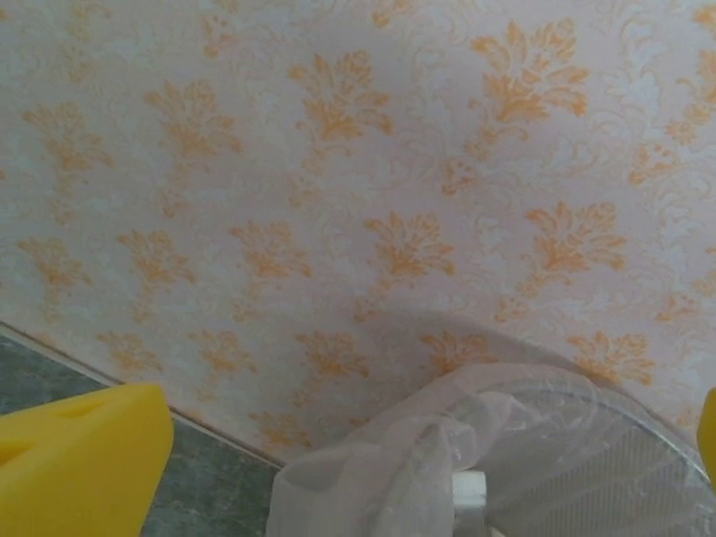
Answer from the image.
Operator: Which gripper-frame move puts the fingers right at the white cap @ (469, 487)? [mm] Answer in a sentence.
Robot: In the tool frame, the white cap @ (469, 487) is offset from the fingertips by 20 millimetres right, 190 millimetres down and 127 millimetres forward.
